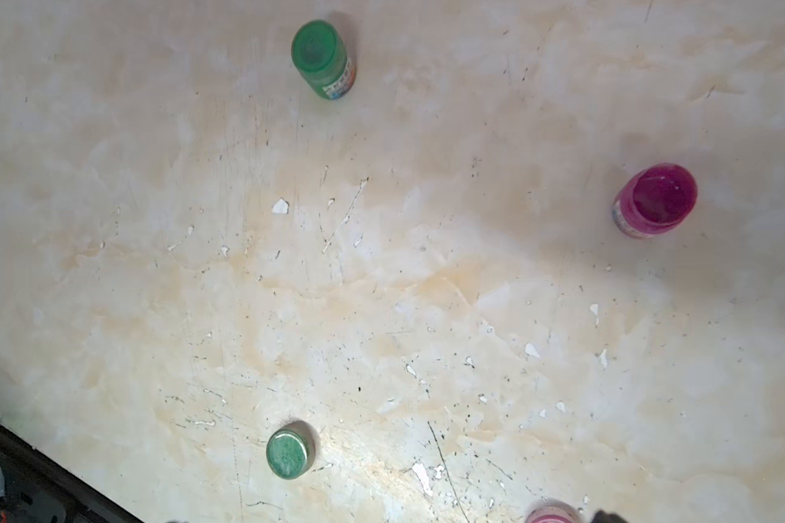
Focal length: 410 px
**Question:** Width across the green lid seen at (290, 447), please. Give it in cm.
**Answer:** About 3.5 centimeters

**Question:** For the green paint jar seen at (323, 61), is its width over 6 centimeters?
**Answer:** No

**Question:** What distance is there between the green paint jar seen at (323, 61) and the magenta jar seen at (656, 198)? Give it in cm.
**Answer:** About 21.0 centimeters

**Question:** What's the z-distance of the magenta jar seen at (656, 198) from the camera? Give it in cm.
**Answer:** About 21.6 centimeters

